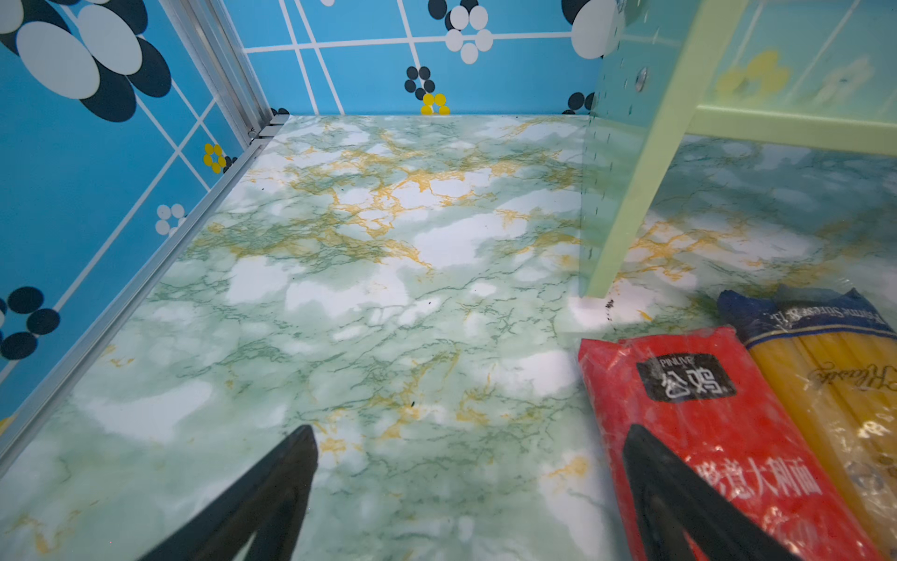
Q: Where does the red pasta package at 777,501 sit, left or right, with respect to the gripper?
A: right
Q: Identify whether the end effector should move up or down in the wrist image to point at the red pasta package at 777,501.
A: down
